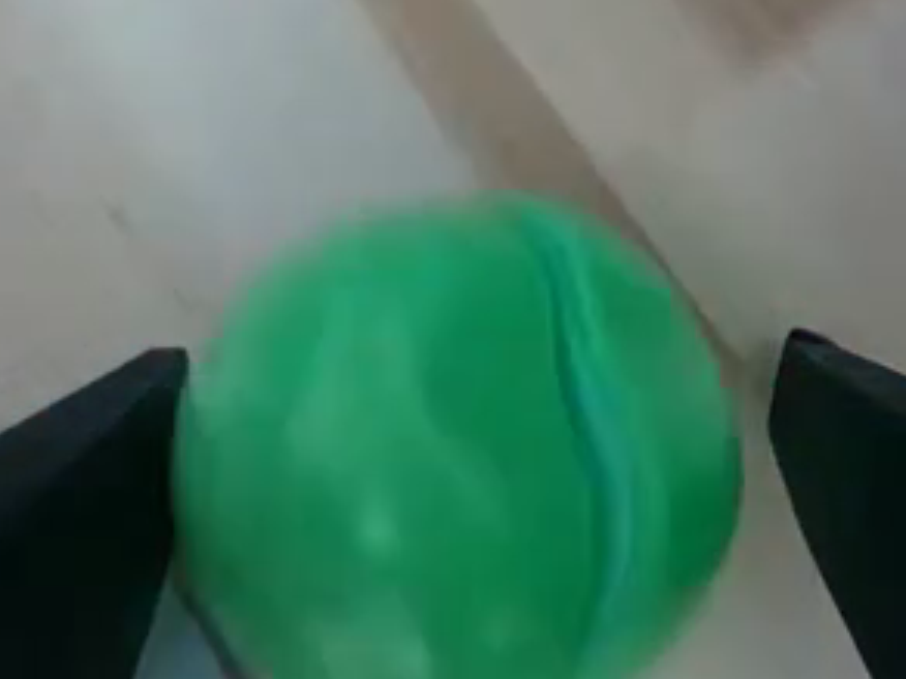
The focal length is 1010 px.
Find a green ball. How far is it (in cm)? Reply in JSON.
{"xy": [457, 451], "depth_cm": 8.4}
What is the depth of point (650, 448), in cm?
8.6
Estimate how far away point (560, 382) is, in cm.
8.6
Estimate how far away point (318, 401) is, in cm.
8.6
